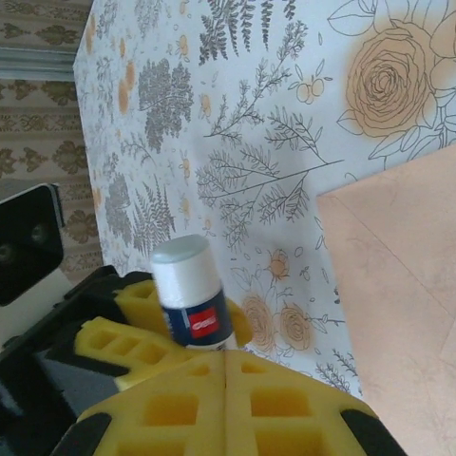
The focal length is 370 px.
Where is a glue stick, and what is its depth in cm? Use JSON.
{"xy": [189, 284], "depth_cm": 13.0}
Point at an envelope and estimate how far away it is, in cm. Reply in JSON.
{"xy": [423, 237], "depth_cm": 14.3}
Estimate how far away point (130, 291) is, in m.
0.178
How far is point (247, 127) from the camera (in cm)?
23.5
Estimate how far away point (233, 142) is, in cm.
25.2
